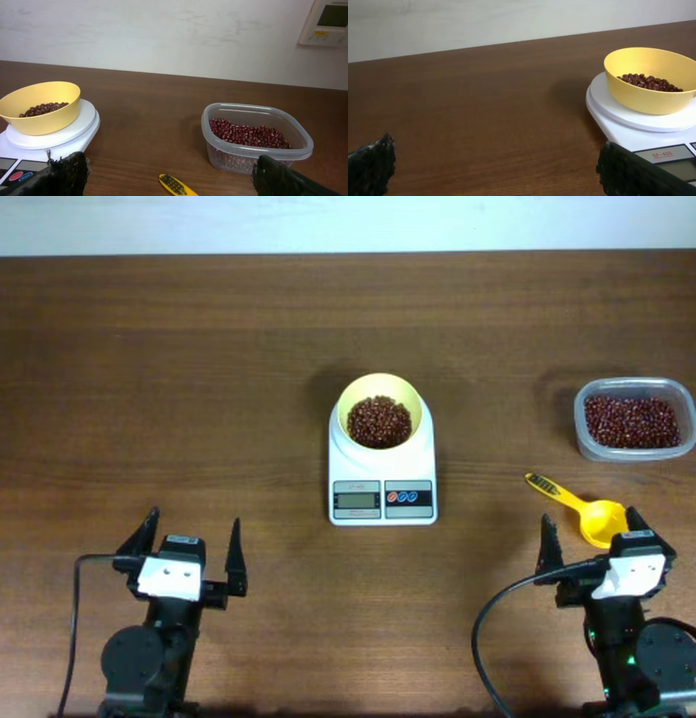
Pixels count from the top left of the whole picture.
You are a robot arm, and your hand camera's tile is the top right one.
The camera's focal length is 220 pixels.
which way to nudge the arm for the white scale at pixel column 636, row 116, left or right
1: left
2: right
2: right
Moving forward 300 mm along where it's aimed, does the hand stay short of the white scale at pixel column 636, row 116?
1: No
2: Yes
1: No
